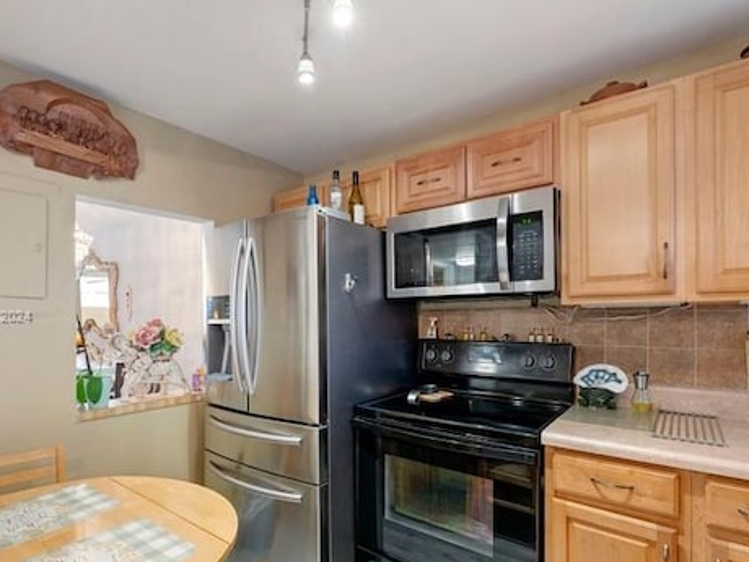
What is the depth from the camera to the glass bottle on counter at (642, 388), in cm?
188.0
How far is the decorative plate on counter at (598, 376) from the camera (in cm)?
194.9
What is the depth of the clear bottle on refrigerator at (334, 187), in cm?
243.1
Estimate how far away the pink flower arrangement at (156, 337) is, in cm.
249.0
